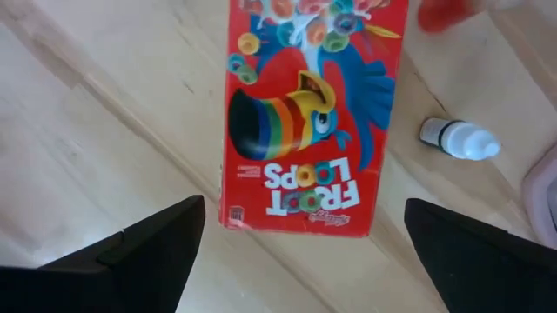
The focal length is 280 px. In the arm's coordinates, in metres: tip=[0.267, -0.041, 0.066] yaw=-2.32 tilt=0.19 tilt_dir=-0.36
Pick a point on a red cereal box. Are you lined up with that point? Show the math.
Red cereal box: at (310, 113)
Spot straight below the gripper: (306, 191)
Offset right in the picture: about 0.001 m
Offset up in the picture: about 0.036 m
Picture right, in the arm's axes = (cos(yaw), sin(yaw)) = (cos(-2.32), sin(-2.32)) = (-0.681, -0.732)
Picture up, in the arm's axes = (-sin(yaw), cos(yaw)) = (0.732, -0.681)
Move = offset right * picture right + offset up * picture up = 0.001 * (-0.681, -0.732) + 0.036 * (0.732, -0.681) = (0.026, -0.025) m
New position = tip + move = (0.267, -0.041) + (0.026, -0.025) = (0.293, -0.066) m
Length of the move = sqrt(0.026^2 + (-0.025)^2) = 0.036 m
Lined up (within 0.02 m)? 0.036 >= 0.02, so no
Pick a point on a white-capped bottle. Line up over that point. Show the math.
White-capped bottle: at (459, 138)
Spot straight below the gripper: (306, 191)
Offset right in the picture: about 0.072 m
Offset up in the picture: about 0.024 m
Picture right, in the arm's axes = (cos(yaw), sin(yaw)) = (cos(-2.32), sin(-2.32)) = (-0.681, -0.732)
Picture up, in the arm's axes = (-sin(yaw), cos(yaw)) = (0.732, -0.681)
Move = offset right * picture right + offset up * picture up = 0.072 * (-0.681, -0.732) + 0.024 * (0.732, -0.681) = (-0.031, -0.069) m
New position = tip + move = (0.267, -0.041) + (-0.031, -0.069) = (0.236, -0.110) m
Length of the move = sqrt((-0.031)^2 + (-0.069)^2) = 0.076 m
Lined up before the move (within 0.02 m)? 0.076 >= 0.02, so no
